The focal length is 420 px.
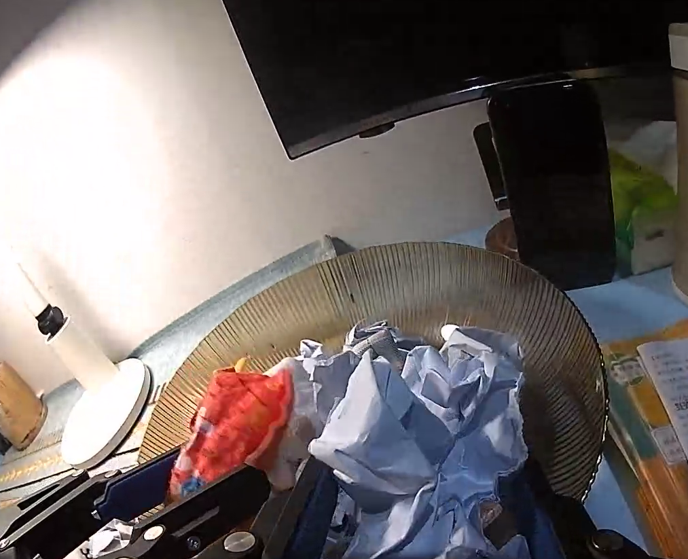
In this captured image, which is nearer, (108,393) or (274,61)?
(274,61)

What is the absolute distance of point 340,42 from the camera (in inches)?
9.45

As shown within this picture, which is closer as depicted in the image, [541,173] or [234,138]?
[541,173]

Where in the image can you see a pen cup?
[7,409]

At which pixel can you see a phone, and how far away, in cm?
(557, 185), 26.4 cm

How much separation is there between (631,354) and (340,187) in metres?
0.301

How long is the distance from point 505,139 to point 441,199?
15.4 cm

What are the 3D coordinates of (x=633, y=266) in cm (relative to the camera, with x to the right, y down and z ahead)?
(23.0, -1.9, 28.0)

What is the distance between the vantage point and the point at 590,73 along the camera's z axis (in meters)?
0.226

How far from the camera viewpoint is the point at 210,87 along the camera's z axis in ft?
1.172

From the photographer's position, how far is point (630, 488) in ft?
0.520

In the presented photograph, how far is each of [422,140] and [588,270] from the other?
19.4 centimetres

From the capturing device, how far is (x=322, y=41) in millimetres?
240

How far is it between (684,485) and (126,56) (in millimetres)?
537

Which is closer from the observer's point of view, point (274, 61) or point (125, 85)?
point (274, 61)

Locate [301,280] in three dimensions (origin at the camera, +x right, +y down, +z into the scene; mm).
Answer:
(-33, 0, 327)

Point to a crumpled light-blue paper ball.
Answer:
[421, 449]

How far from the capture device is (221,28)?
12.88 inches

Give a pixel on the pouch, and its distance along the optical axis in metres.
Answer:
[238, 422], 0.154 metres

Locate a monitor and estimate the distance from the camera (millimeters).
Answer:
[414,8], 221 millimeters

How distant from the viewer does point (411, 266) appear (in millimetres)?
306

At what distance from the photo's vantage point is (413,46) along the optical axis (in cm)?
23.7
